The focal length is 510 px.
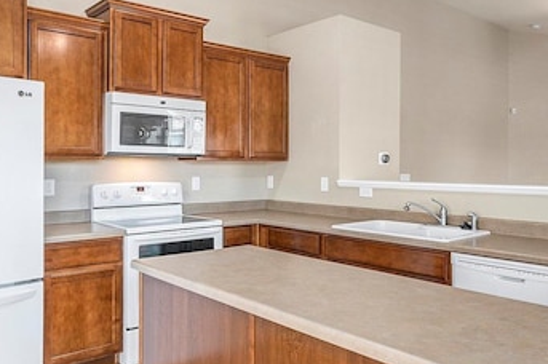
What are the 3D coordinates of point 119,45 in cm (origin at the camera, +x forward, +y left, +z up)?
(335, 106, 93)

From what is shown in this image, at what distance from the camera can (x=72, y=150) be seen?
3.24 m

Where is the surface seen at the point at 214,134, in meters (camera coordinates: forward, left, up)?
(4.11, 0.49, 0.39)

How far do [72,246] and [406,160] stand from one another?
4.16 metres

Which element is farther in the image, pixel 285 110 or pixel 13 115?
pixel 285 110

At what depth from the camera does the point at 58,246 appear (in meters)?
2.92

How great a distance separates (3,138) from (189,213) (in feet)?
6.40

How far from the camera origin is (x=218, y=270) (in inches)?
74.8

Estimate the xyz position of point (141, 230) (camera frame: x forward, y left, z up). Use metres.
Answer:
(3.24, 0.86, -0.31)

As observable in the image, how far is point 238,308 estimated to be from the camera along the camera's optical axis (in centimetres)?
159

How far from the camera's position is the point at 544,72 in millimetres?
7536

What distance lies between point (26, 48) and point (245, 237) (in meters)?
2.07

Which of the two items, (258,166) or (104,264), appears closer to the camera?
(104,264)

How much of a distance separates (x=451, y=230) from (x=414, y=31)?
3561 millimetres

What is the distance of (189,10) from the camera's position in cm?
424

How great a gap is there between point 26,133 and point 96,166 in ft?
3.57

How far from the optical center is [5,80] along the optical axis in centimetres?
250

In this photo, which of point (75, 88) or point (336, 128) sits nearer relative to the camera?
point (75, 88)

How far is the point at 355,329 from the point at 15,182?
205cm

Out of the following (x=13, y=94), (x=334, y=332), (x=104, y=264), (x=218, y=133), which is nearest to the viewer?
(x=334, y=332)

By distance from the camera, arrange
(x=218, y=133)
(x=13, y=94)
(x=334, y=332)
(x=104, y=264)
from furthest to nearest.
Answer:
(x=218, y=133)
(x=104, y=264)
(x=13, y=94)
(x=334, y=332)

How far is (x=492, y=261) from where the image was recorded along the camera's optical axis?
2692 mm

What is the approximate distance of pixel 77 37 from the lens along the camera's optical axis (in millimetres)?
3223
